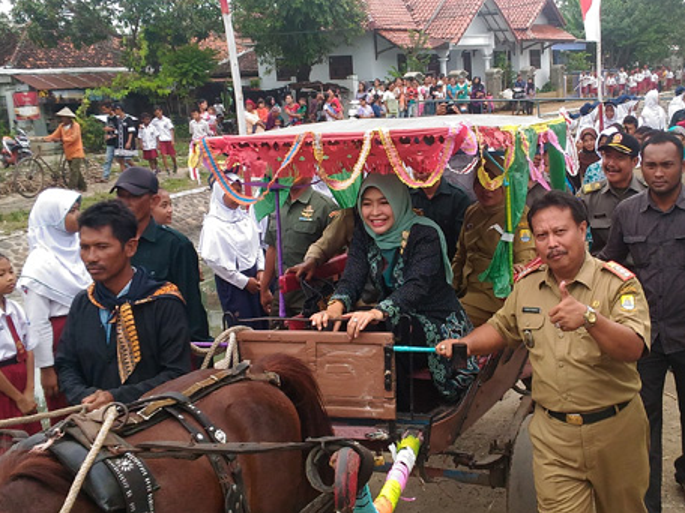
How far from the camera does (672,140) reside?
4.20 metres

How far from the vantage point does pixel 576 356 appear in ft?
10.6

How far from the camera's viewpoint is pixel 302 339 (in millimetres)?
3980

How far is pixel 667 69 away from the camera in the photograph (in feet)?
158

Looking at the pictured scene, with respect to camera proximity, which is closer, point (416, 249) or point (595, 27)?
point (416, 249)

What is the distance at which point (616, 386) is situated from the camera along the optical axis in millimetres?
3276

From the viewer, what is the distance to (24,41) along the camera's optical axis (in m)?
31.2

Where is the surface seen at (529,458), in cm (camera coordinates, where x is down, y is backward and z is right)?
(105, -403, 97)

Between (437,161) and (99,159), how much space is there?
768 inches

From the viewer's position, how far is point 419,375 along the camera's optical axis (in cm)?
445

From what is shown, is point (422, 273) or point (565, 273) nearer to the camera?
point (565, 273)

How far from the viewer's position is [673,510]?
4.60m

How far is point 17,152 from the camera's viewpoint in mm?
19671

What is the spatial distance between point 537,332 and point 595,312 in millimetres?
490

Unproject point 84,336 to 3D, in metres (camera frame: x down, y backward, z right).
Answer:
(0.35, -3.46, -1.11)

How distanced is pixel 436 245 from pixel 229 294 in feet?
8.91

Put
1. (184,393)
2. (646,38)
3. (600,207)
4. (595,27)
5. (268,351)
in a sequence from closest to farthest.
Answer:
(184,393) < (268,351) < (600,207) < (595,27) < (646,38)

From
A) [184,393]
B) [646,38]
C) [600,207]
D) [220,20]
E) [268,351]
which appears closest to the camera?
[184,393]

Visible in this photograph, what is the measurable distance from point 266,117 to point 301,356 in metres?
19.9

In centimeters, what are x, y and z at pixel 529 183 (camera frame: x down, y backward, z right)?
(-50, -538, 129)

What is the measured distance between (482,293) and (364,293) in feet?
2.96

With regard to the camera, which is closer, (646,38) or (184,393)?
(184,393)

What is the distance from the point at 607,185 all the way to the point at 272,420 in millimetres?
3479
